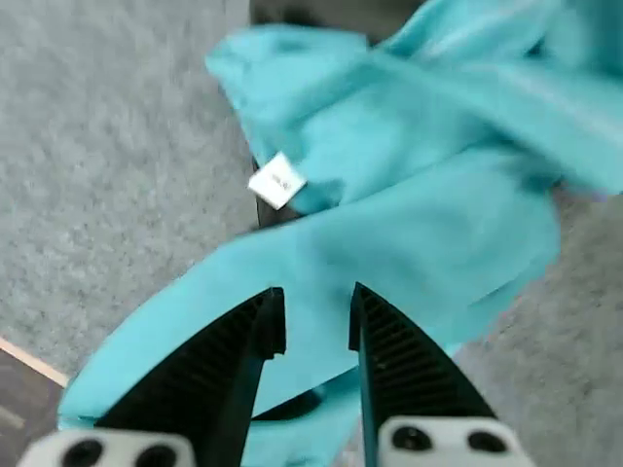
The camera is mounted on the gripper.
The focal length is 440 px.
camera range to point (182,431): 3 in.
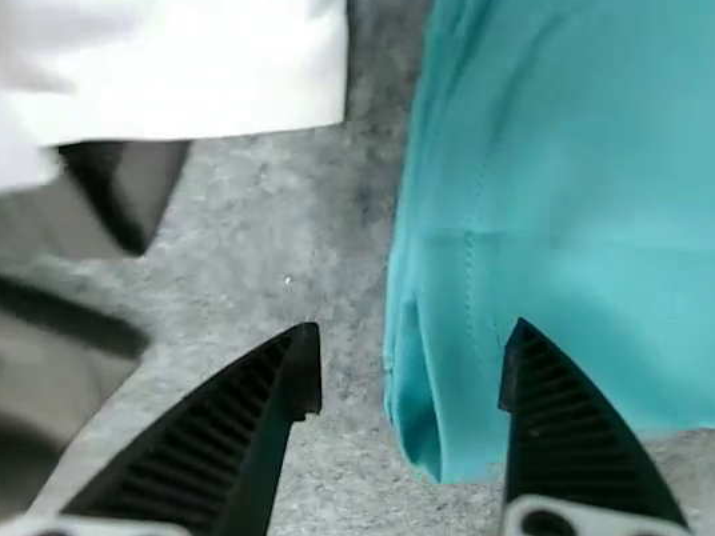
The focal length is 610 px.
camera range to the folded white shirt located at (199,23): 3 in.
